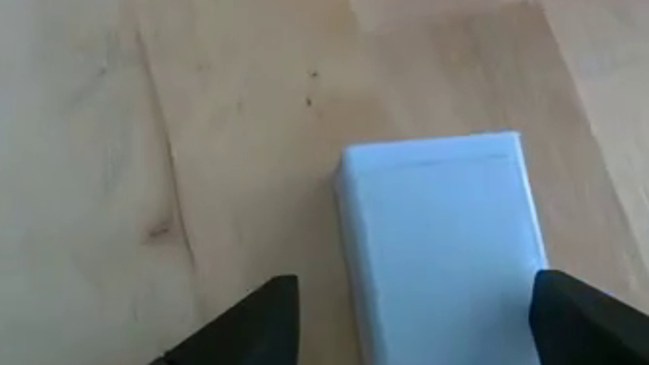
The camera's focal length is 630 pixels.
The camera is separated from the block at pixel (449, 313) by 103mm.
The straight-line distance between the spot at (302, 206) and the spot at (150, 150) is 30mm.
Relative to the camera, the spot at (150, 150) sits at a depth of 120mm.
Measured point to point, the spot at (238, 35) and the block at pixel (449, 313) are 67mm apart.
